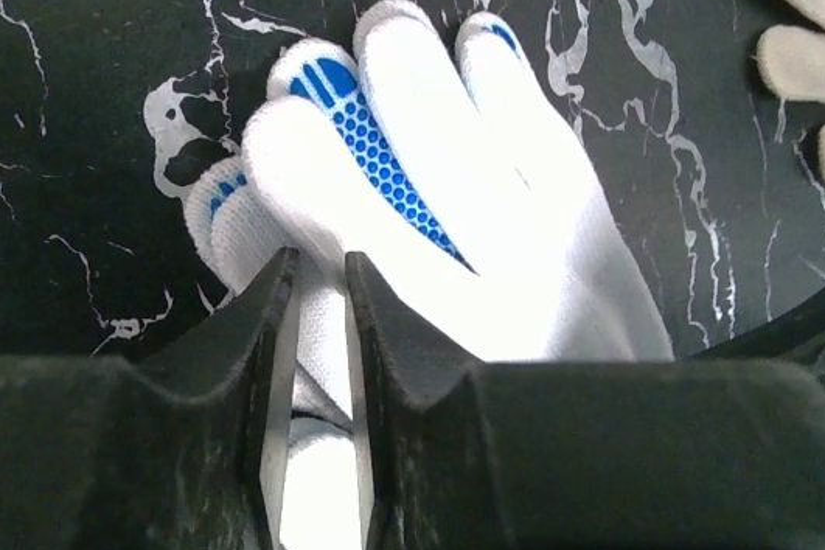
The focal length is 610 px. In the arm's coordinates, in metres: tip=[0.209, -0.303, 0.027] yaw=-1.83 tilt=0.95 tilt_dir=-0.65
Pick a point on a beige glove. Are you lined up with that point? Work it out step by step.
Beige glove: pixel (793, 55)
Going straight down, the gripper lands at: (320, 265)
Gap right in the image ≈ 0.222 m
Gap up in the image ≈ 0.073 m
Image right, in the arm's axes = (cos(yaw), sin(yaw)) = (cos(-1.83), sin(-1.83)) = (-0.256, -0.967)
Image up, in the arm's axes = (-sin(yaw), cos(yaw)) = (0.967, -0.256)
Move = gap right · image right + gap up · image up = 0.222 · (-0.256, -0.967) + 0.073 · (0.967, -0.256) = (0.014, -0.233) m
New position = tip + move = (0.209, -0.303) + (0.014, -0.233) = (0.223, -0.536) m
Distance to move = √(0.014² + (-0.233)²) = 0.233 m
Lined up (within 0.02 m)? 0.233 ≥ 0.02, so no
